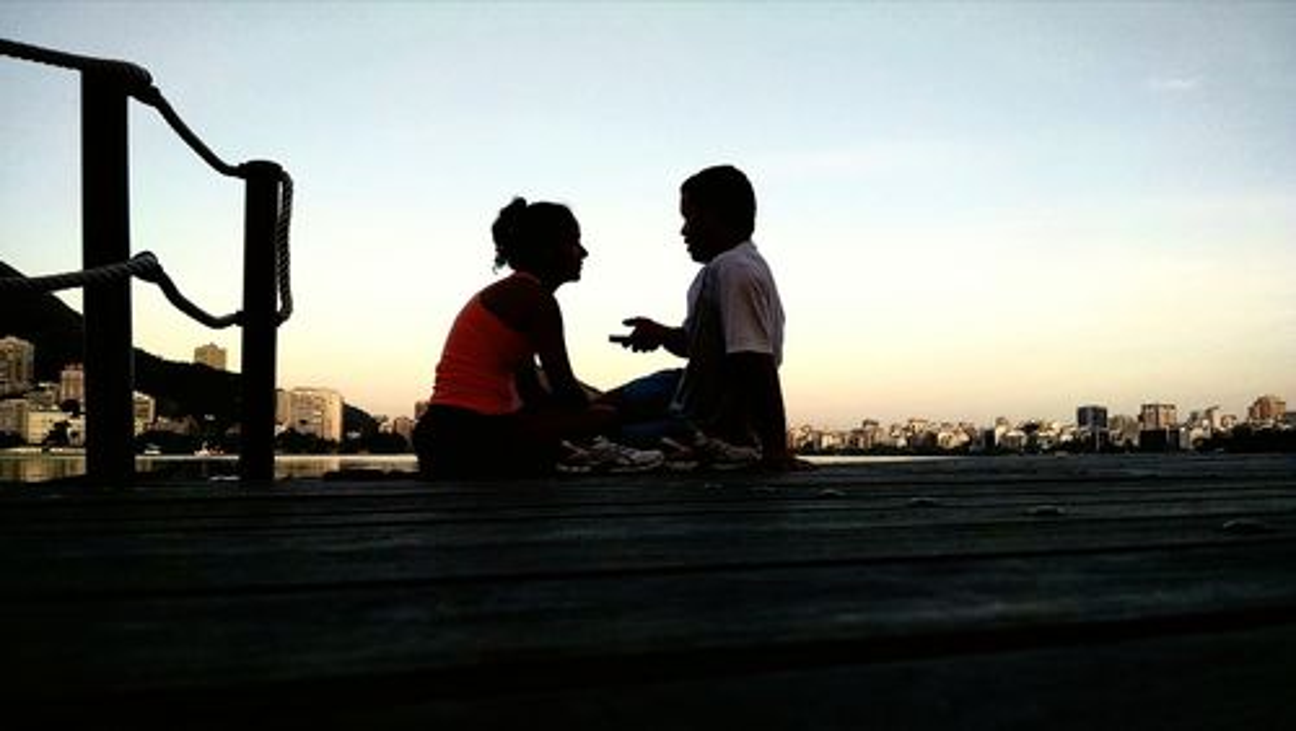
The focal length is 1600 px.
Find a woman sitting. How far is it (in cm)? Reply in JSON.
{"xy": [506, 374], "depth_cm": 469.0}
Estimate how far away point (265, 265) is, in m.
4.322
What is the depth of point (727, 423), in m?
4.995
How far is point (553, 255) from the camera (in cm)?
479.4
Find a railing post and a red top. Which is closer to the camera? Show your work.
Railing post: pixel (107, 294), depth ≈ 388.5 cm
Red top: pixel (480, 364), depth ≈ 463.0 cm
Comparison: 388.5 < 463.0
Answer: railing post
